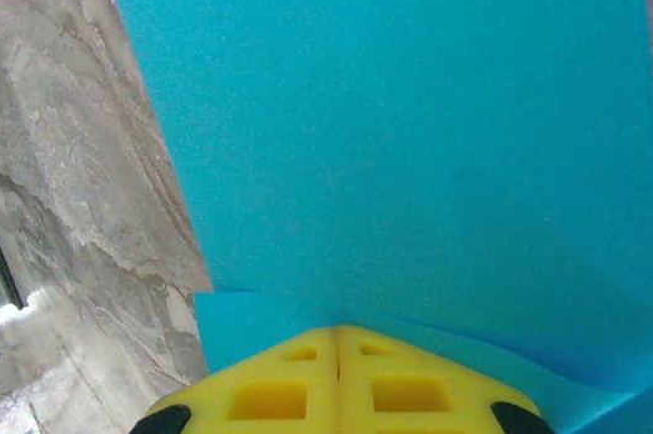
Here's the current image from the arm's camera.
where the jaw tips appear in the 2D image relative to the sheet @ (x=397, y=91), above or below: below
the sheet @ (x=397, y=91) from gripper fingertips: 5.3 cm
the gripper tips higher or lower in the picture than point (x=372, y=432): higher
